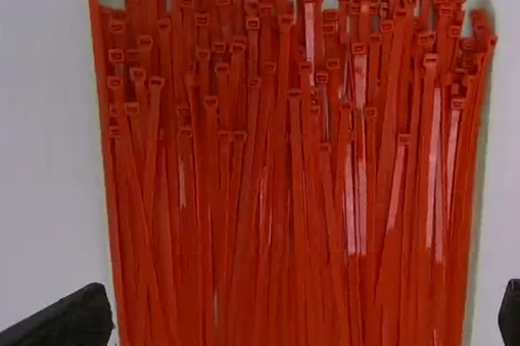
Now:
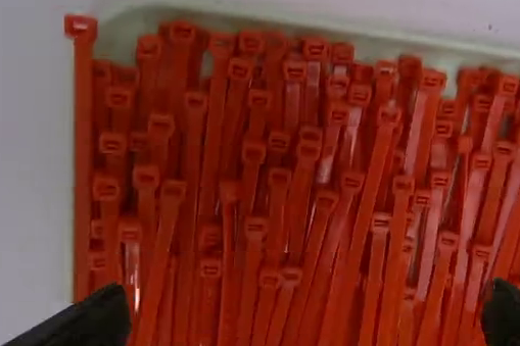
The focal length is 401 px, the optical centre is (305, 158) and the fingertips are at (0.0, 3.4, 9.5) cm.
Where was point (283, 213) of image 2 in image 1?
[227, 92]
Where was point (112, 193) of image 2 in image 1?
[118, 84]
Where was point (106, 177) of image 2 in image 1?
[114, 76]
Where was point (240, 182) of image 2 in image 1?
[198, 74]
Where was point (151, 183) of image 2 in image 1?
[141, 77]
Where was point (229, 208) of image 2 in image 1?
[192, 91]
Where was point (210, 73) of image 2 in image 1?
[171, 8]
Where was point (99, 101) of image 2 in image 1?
[106, 31]
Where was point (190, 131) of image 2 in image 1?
[162, 44]
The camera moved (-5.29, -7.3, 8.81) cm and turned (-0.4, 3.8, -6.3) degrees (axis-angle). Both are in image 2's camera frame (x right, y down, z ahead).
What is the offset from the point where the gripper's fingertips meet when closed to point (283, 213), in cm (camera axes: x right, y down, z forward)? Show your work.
Match in image 1: (227, 92)
Lens distortion: small
Corrected for the turn = (227, 92) rotated by (0.4, -3.8, 6.3) degrees = (207, 78)
Disparity in y = 78 − 213 = -135 px
Pixels from centre = 78 − 158 = -80 px
Depth = (focal length × move down − pixels from centre × move ahead) ÷ disparity = (401 × (-7.3) − (-80) × 8.81) ÷ (-135) = (-2927.3 − (-704.8)) ÷ (-135) = -2222.5 ÷ (-135) = 16.5 cm
Right of the camera = (x − centre x) × depth ÷ focal length = (283 − 305) × 16.5 ÷ 401 = -0.9 cm
Down from the camera = (y − centre y) × depth ÷ focal length = (213 − 158) × 16.5 ÷ 401 = 2.3 cm
Offset = (right, down, depth) − fingertips = (-0.9, 2.3, 16.5) − (0.0, 3.4, 9.5) = (-0.9, -1.1, 7.0) cm
Would closing now pinch that exact spot? no
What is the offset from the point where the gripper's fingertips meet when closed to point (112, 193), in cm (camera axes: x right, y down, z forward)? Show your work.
Match in image 1: (118, 84)
Lens distortion: small
Corrected for the turn = (118, 84) rotated by (0.4, -3.8, 6.3) degrees = (94, 56)
Disparity in y = 56 − 193 = -137 px
Pixels from centre = 56 − 158 = -102 px
Depth = (focal length × move down − pixels from centre × move ahead) ÷ disparity = (401 × (-7.3) − (-102) × 8.81) ÷ (-137) = (-2927.3 − (-898.62)) ÷ (-137) = -2028.68 ÷ (-137) = 14.8 cm
Right of the camera = (x − centre x) × depth ÷ focal length = (112 − 305) × 14.8 ÷ 401 = -7.1 cm
Down from the camera = (y − centre y) × depth ÷ focal length = (193 − 158) × 14.8 ÷ 401 = 1.3 cm
Offset = (right, down, depth) − fingertips = (-7.1, 1.3, 14.8) − (0.0, 3.4, 9.5) = (-7.1, -2.1, 5.3) cm
Would closing now pinch that exact spot? no
